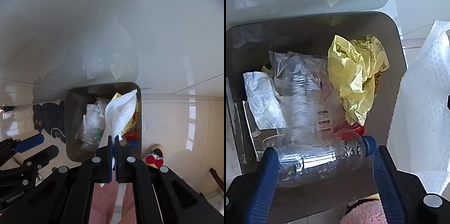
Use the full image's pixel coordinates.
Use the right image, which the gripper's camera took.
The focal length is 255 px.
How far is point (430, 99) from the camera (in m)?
0.168
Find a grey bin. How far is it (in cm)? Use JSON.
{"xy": [228, 55], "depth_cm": 25.1}
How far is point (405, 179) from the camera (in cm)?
9.0
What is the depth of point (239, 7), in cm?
19.8
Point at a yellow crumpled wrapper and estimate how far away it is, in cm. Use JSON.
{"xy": [356, 71], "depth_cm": 28.7}
